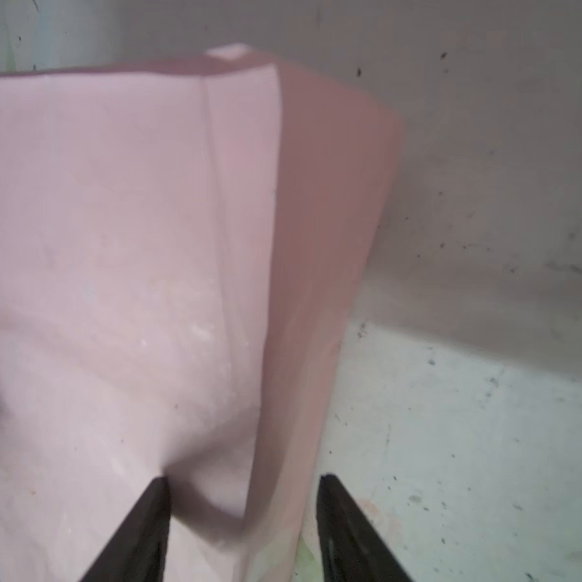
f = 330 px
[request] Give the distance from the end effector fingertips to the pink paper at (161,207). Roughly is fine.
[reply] 8cm
